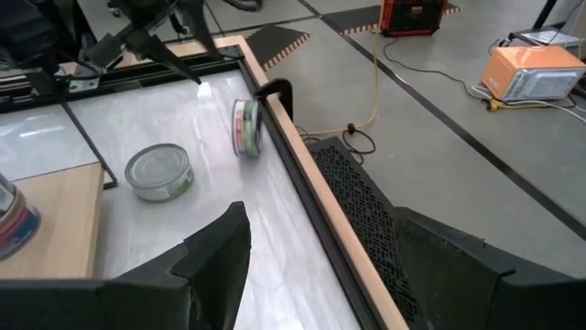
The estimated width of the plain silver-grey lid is 8.5 centimetres.
